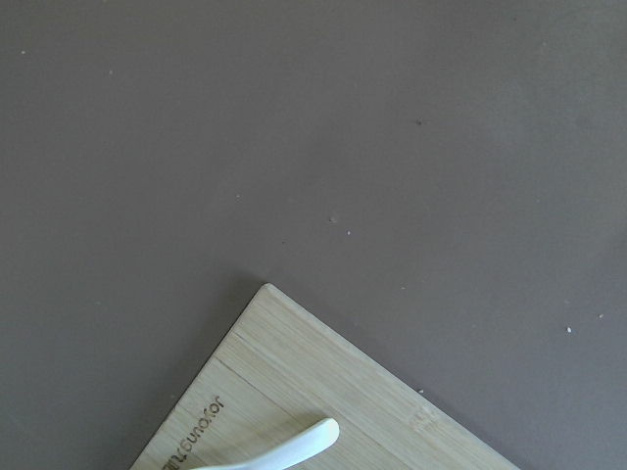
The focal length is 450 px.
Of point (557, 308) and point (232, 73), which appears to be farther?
point (232, 73)

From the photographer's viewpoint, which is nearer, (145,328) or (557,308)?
(557,308)

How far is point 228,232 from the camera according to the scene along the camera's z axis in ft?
1.115

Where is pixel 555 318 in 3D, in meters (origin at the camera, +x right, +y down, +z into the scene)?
(0.168, 0.059, 0.315)

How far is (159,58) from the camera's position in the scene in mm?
348

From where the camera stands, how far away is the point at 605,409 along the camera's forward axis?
0.310 metres

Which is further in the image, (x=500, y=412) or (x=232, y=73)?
(x=232, y=73)

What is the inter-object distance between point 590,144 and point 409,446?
0.243 m

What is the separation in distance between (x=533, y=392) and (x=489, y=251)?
103 mm

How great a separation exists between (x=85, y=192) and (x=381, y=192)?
0.228m

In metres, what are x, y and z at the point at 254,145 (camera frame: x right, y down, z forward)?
(-0.045, -0.066, 0.339)

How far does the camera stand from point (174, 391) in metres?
0.342

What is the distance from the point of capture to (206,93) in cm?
34.3

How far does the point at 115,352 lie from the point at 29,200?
13.9 centimetres

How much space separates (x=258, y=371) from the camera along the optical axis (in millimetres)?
319

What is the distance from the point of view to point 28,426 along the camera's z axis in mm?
354

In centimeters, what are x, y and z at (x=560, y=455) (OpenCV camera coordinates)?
(17.1, 15.4, 31.3)

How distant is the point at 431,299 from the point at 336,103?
158 mm

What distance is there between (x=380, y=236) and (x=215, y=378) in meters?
0.156

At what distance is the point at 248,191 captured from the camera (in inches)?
13.34

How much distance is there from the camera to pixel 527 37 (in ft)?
1.048
